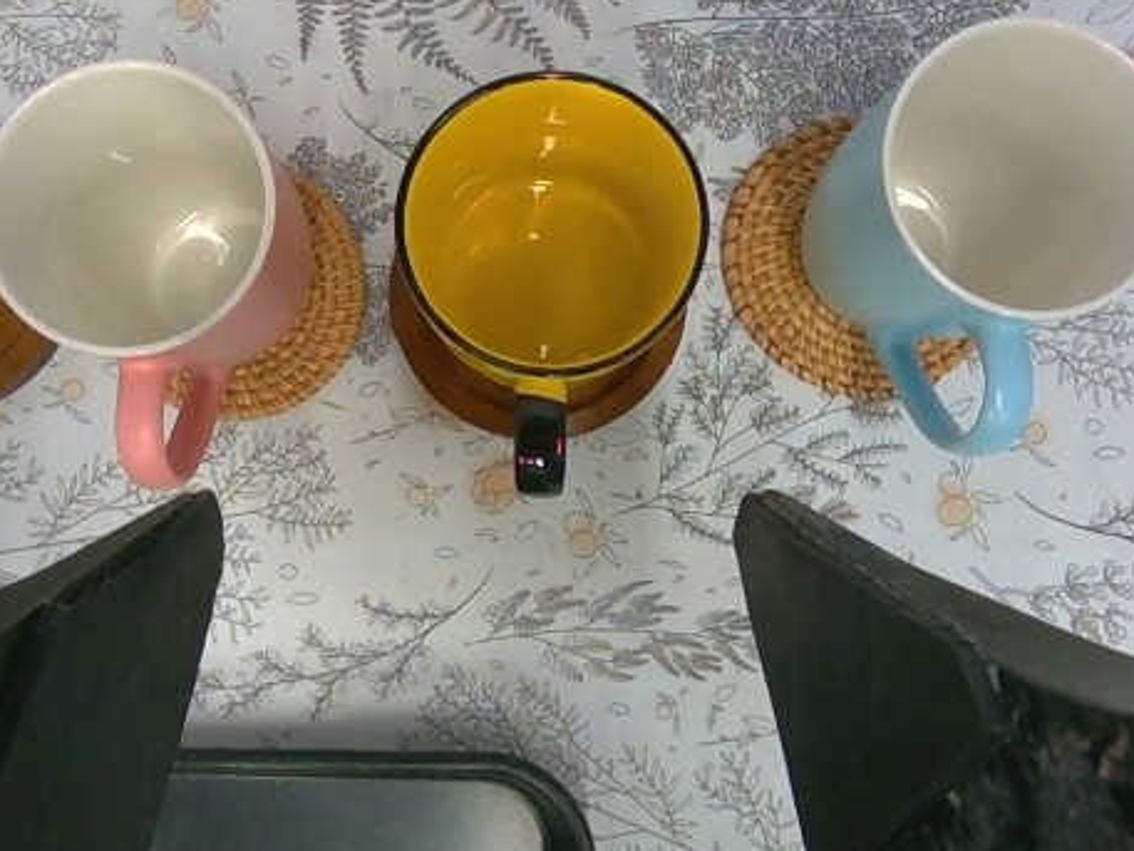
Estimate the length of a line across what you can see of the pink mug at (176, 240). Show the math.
Real size ≈ 7.7 cm
Opposite edges: (45, 334), (281, 166)
Apparent size = √((281 − 45)² + (334 − 166)²) = 290 px
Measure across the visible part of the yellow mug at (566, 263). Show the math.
Real size ≈ 8.6 cm
Opposite edges: (439, 334), (704, 188)
Apparent size = √((704 − 439)² + (334 − 188)²) = 303 px
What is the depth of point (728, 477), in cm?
36.1
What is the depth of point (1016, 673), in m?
0.078
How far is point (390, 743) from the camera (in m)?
0.355
